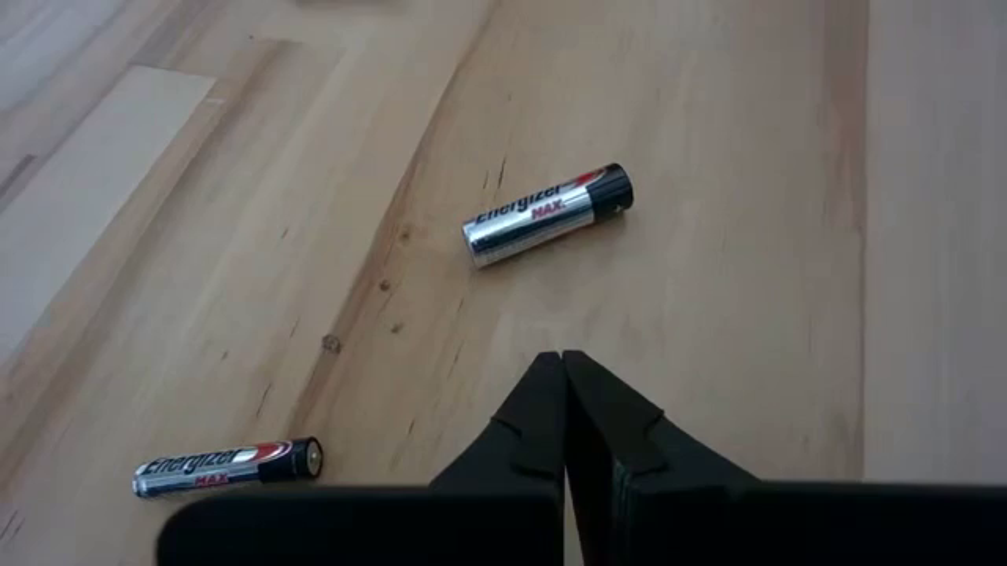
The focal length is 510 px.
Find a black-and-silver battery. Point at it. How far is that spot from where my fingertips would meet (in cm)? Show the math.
Where the fingertips would meet: at (554, 376), depth: about 11.0 cm
Black-and-silver battery: at (571, 205), depth: about 14.4 cm
Ahead = object depth - fingertip depth = 14.4 - 11.0 = 3.4 cm
Right of the fingertips: about 0.8 cm
Down from the fingertips: about -4.2 cm
Total distance = sqrt(ahead^2 + right^2 + down^2) = sqrt(3.4^2 + 0.8^2 + (-4.2)^2) = 5.5 cm
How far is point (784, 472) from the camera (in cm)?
11.8
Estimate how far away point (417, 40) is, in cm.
19.8
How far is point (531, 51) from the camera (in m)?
0.189
